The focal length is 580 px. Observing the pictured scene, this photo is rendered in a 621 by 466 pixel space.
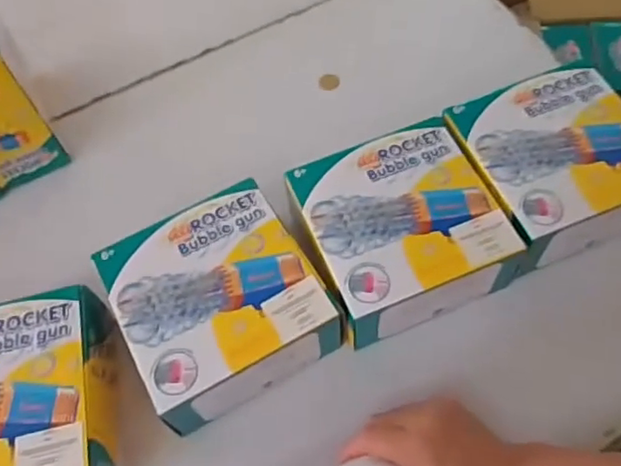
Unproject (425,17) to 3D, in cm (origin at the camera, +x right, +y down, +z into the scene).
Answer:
(14.8, -27.7, 75.0)

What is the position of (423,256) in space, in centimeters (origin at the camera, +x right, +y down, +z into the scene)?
(9.5, 2.0, 48.8)

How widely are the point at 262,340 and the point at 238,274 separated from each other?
0.06 meters

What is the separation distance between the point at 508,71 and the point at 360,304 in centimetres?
43.4

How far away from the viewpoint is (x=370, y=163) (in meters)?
0.54

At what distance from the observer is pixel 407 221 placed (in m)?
0.51

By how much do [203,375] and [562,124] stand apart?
1.287ft

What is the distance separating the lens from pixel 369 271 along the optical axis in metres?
0.48

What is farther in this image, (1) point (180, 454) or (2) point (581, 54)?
(2) point (581, 54)

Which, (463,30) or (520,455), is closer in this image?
(520,455)

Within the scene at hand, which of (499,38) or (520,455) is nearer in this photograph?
(520,455)

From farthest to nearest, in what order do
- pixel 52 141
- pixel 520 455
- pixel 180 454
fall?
pixel 52 141
pixel 180 454
pixel 520 455

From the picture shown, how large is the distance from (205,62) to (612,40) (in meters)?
0.73

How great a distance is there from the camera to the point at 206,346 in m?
0.46

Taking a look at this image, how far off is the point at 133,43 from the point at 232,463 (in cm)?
54.2

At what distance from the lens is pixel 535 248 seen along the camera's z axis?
1.712 ft

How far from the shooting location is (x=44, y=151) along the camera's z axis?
63.6 cm

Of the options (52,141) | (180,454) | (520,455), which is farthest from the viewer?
(52,141)

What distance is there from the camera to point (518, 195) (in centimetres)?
51.1

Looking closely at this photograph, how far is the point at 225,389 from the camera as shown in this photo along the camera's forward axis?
1.652 ft

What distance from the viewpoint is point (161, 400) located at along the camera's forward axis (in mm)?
444

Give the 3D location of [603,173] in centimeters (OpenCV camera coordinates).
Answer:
(26.3, -5.3, 51.9)

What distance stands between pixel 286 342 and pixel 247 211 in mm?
128
